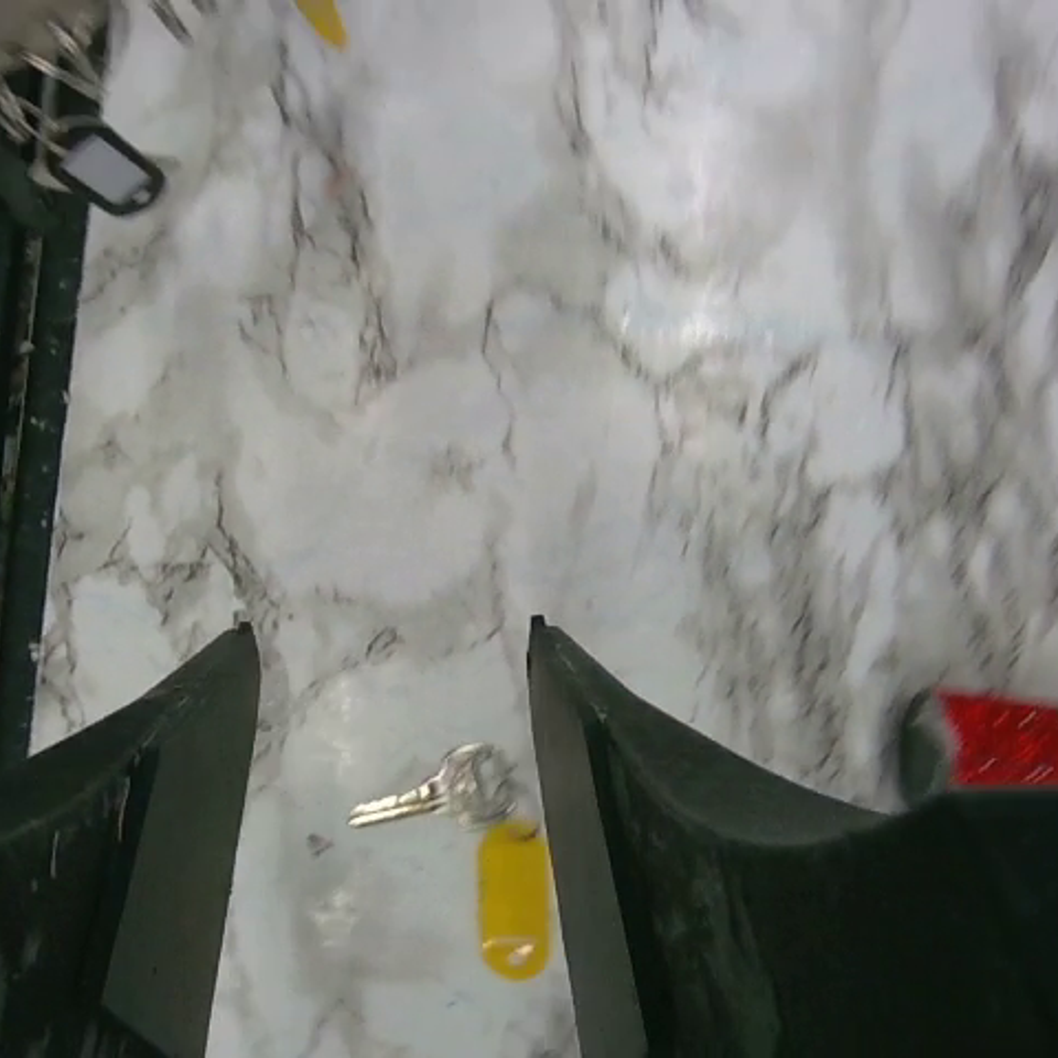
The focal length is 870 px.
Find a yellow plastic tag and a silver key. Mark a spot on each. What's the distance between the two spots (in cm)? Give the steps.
Yellow plastic tag: pixel (512, 849), depth ≈ 26.8 cm
Silver key: pixel (472, 787), depth ≈ 27.3 cm
Offset across the image ≈ 2.1 cm
Depth offset = 27.3 - 26.8 = 0.5 cm
Total distance = √(offset across the image² + depth offset²) = √(2.1² + 0.5²) = 2.2 cm
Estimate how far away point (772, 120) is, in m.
0.266
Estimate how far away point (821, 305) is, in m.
0.261
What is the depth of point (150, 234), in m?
0.303
